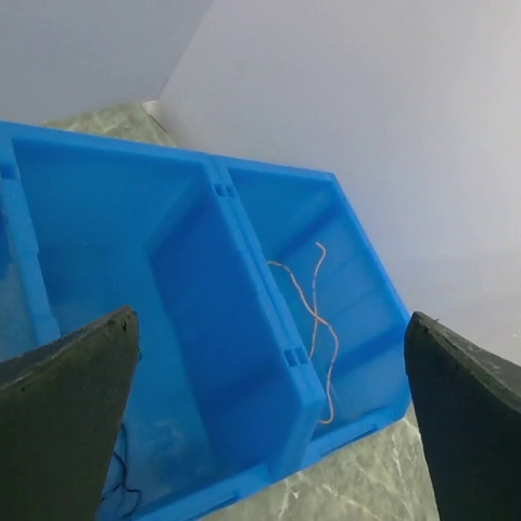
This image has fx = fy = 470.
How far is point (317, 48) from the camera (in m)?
0.45
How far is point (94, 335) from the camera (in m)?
0.12
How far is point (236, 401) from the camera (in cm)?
33.3
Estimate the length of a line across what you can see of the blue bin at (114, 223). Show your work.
Real size ≈ 25.2 cm
Edge pixels: (100, 137), (276, 480)
Size in the image = √((276 − 100)² + (480 − 137)²) = 386 px
